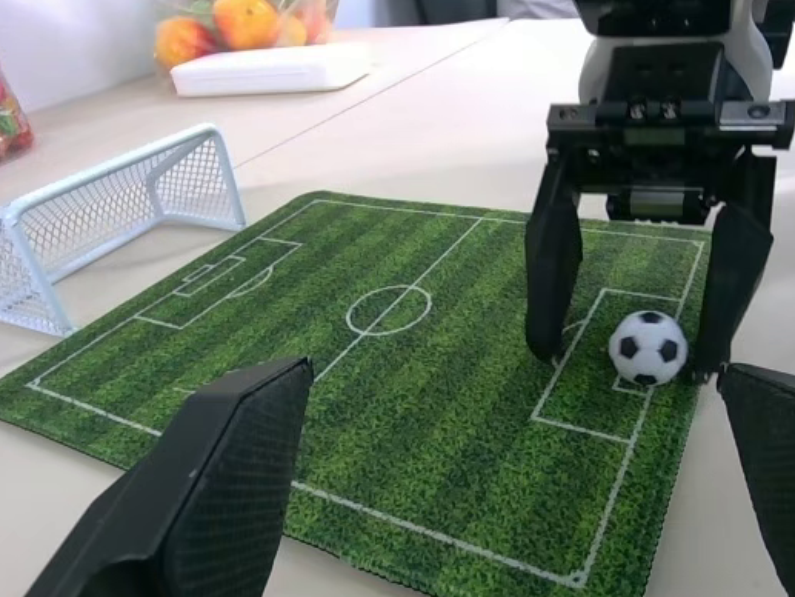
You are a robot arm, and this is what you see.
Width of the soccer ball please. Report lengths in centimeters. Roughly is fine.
about 2 cm
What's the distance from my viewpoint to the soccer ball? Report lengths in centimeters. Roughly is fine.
about 18 cm
